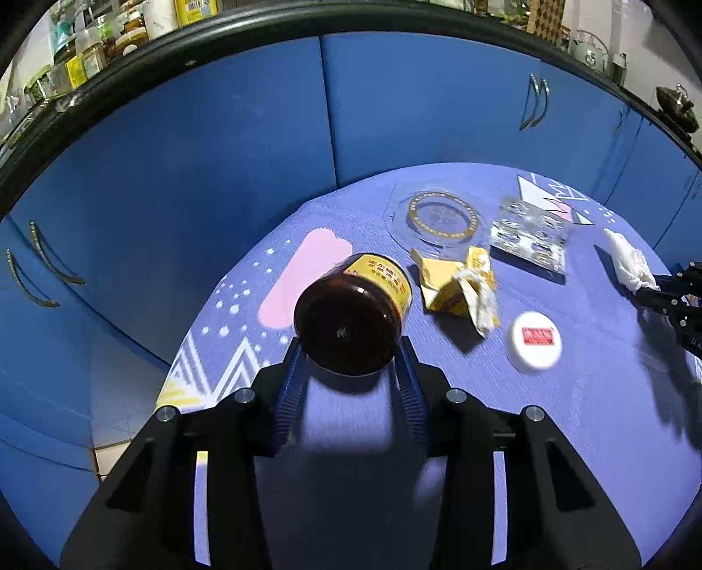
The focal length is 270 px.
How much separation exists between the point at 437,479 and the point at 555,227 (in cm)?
20.3

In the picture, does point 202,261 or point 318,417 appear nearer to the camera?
point 318,417

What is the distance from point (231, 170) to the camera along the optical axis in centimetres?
22.9

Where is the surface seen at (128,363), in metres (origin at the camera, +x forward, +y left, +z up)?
(0.336, 0.385, -0.142)

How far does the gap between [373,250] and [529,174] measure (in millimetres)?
240

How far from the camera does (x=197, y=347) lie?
15.1 cm

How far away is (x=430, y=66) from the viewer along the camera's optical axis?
8.65 inches

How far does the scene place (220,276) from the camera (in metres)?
0.320

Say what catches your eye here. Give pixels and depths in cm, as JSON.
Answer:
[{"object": "yellow label", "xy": [385, 276], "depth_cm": 11.3}]

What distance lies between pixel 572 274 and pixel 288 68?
0.989 ft

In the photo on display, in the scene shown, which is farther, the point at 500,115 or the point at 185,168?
the point at 500,115

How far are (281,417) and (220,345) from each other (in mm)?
98

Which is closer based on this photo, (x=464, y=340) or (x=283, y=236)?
(x=464, y=340)

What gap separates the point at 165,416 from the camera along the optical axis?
0.198ft

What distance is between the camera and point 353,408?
0.427 ft

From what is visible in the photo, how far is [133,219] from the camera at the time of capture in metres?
0.203

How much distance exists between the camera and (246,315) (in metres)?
0.164

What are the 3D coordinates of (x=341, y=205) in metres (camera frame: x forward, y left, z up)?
(0.222, 0.008, 0.064)
